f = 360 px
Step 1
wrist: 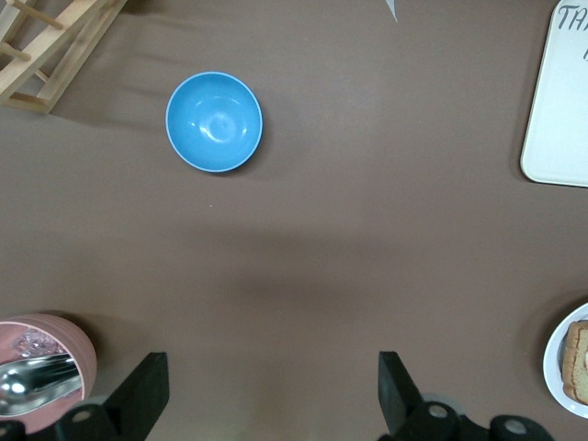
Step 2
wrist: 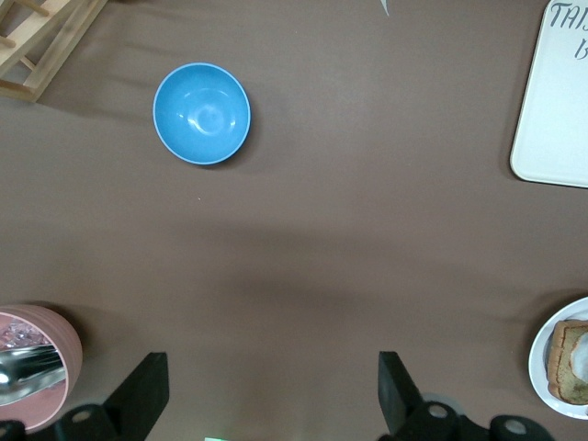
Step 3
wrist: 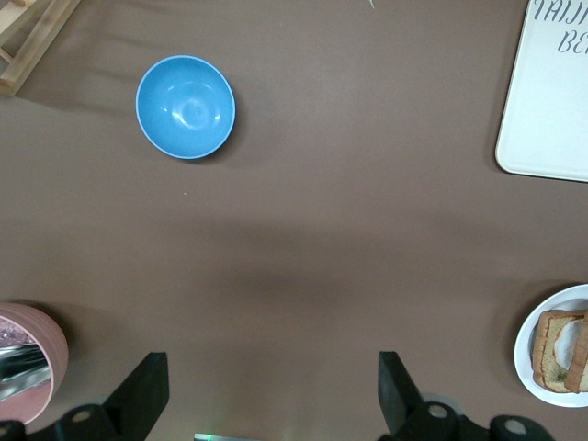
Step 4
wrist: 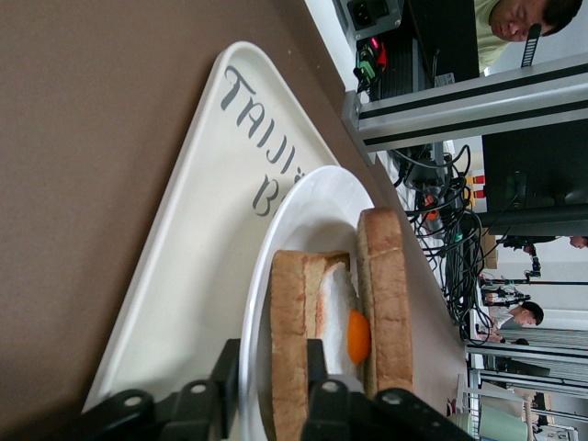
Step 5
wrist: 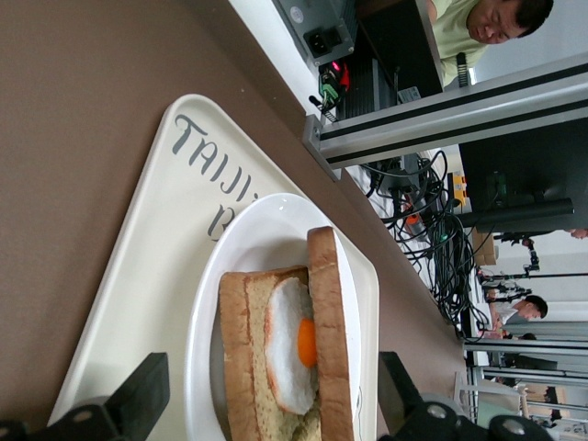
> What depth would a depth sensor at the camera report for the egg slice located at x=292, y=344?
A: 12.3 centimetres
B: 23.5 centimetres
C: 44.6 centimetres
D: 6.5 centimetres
B
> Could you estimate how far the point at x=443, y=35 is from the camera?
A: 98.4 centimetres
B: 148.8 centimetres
B
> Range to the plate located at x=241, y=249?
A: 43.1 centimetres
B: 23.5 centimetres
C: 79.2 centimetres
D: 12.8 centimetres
B
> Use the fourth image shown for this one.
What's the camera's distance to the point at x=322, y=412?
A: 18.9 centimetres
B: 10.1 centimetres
B
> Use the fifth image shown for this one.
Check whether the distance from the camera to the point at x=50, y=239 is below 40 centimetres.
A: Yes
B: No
A
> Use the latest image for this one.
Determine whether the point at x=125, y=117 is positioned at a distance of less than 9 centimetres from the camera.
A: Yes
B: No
B
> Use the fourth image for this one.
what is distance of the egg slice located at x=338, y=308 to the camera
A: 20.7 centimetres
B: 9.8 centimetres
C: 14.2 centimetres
A
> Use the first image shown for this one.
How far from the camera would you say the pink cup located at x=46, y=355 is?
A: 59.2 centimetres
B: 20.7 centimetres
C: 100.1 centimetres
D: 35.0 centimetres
A
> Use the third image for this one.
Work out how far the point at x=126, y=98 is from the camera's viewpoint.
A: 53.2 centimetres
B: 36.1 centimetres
A
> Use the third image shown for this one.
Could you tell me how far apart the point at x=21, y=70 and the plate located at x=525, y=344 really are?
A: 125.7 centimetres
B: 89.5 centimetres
B
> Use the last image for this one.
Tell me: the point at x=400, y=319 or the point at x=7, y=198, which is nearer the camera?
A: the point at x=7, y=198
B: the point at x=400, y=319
A
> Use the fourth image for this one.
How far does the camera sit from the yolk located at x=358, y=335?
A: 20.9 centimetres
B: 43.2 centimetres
A
